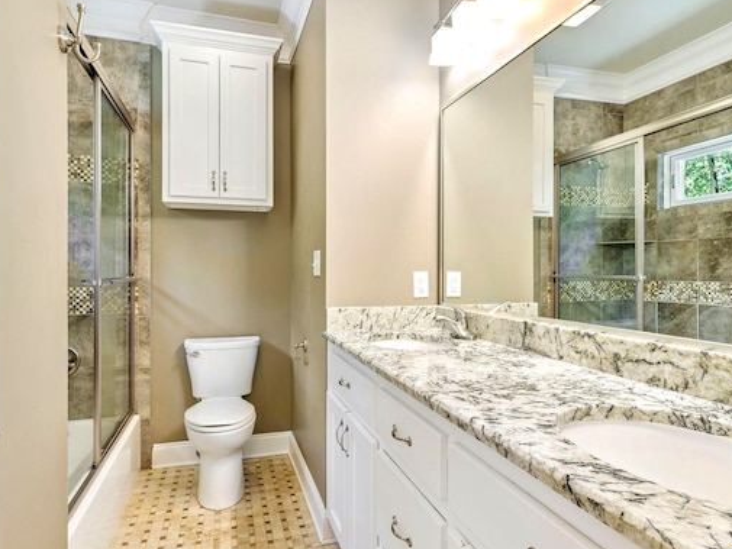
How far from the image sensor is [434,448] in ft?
3.06

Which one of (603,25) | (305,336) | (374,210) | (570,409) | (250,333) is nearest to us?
(570,409)

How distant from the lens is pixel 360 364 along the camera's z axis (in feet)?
4.75

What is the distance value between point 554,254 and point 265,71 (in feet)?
6.49

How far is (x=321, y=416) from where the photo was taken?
78.7 inches

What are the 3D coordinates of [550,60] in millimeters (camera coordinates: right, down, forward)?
(592, -692, 1401)

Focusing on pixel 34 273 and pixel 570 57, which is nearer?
pixel 34 273

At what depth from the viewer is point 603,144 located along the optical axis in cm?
124

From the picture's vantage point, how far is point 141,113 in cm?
252

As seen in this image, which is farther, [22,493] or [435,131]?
[435,131]

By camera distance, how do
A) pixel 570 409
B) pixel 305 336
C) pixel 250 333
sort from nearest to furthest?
pixel 570 409 < pixel 305 336 < pixel 250 333

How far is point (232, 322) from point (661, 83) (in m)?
2.40

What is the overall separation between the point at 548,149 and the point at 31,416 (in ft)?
5.31

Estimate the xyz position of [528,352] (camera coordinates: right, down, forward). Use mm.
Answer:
(534, 258, 1441)

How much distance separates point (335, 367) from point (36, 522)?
1036 mm

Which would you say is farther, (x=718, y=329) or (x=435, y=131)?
(x=435, y=131)

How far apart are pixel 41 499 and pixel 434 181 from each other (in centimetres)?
178

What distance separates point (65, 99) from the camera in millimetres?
1168

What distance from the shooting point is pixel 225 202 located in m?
2.49

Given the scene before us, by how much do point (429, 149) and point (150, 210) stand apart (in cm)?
168

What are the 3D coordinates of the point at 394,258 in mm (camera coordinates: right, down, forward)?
(131, -73, 1976)

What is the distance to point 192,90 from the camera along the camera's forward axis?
2402mm

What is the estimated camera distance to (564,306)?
54.7 inches
